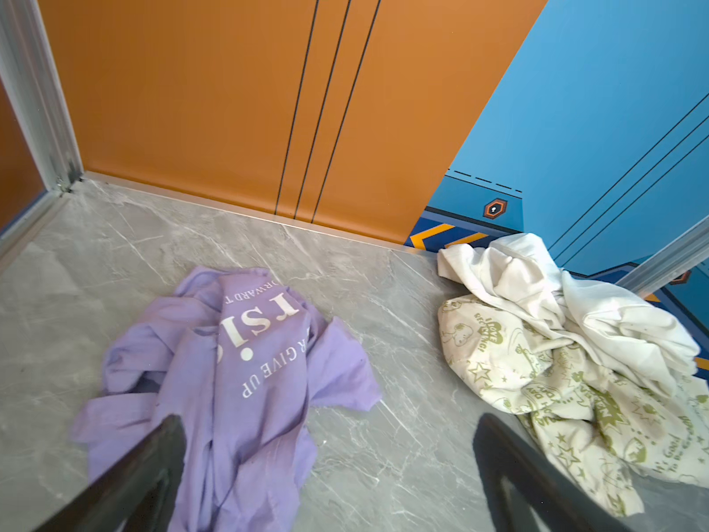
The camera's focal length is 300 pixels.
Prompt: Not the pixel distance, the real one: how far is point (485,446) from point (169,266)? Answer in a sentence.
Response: A string stretched from point (485,446) to point (169,266) would measure 0.42 meters.

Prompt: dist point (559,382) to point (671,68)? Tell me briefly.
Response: The distance separating point (559,382) and point (671,68) is roughly 0.45 meters.

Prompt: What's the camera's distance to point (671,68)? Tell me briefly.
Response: The distance from the camera to point (671,68) is 0.46 meters.

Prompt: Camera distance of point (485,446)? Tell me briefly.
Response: The scene depth at point (485,446) is 0.09 meters.

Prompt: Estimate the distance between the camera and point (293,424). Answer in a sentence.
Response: In this image, the depth of point (293,424) is roughly 0.27 meters.

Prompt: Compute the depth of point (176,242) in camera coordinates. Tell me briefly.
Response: The range from the camera to point (176,242) is 0.42 meters.

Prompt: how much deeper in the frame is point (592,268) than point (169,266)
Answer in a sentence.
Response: Compared with point (169,266), point (592,268) is farther from the lens by 0.37 meters.

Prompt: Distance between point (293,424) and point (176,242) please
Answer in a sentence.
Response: Measured point to point, point (293,424) and point (176,242) are 0.30 meters apart.

